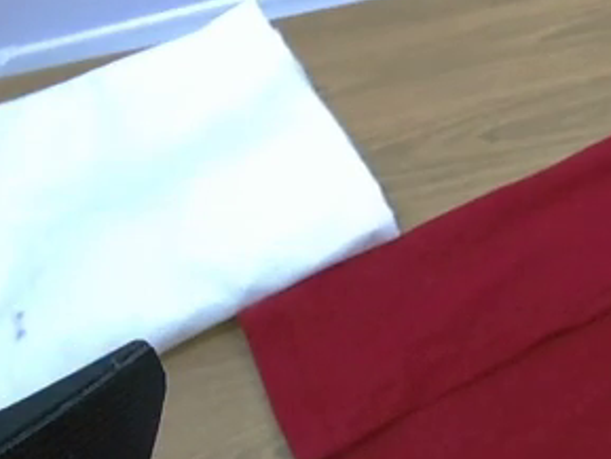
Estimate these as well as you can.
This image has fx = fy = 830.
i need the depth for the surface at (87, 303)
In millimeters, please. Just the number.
474

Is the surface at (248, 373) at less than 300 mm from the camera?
No.

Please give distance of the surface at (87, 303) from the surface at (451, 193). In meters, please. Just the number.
0.221

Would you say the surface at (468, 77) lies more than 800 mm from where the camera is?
No.

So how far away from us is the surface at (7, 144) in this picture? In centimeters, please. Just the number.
55.1

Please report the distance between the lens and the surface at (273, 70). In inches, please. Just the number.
21.6

